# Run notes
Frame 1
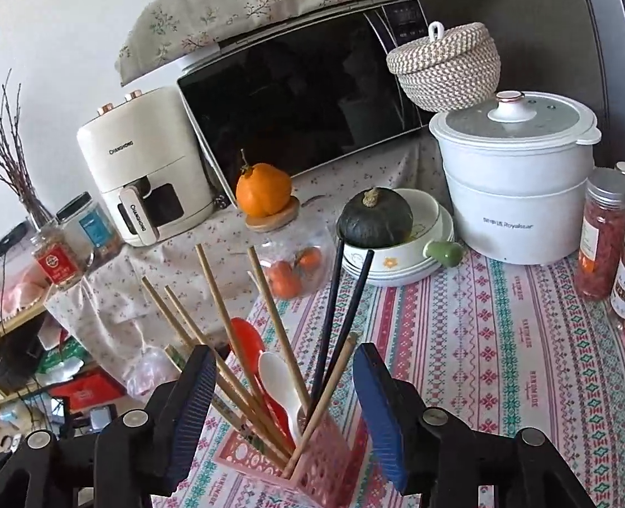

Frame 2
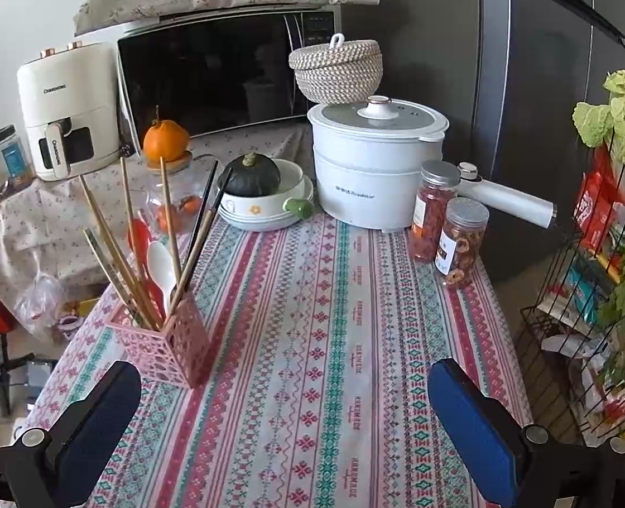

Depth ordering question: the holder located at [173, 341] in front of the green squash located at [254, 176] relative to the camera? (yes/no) Yes.
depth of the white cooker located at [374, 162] Approx. 48.1 cm.
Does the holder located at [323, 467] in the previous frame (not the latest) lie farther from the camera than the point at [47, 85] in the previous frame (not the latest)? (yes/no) No.
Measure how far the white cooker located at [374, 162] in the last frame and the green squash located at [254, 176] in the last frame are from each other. Approx. 19.2 cm.
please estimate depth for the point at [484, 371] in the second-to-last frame Approx. 31.2 cm.
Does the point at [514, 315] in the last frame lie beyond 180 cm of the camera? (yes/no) No.
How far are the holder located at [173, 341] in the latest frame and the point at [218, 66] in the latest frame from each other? Approx. 53.7 cm.
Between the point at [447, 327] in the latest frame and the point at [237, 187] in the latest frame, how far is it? Approx. 37.8 cm.
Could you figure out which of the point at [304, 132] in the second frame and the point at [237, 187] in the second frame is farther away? The point at [304, 132] in the second frame.
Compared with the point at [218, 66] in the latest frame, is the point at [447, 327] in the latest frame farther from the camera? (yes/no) No.
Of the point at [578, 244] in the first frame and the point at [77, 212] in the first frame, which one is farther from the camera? The point at [77, 212] in the first frame.
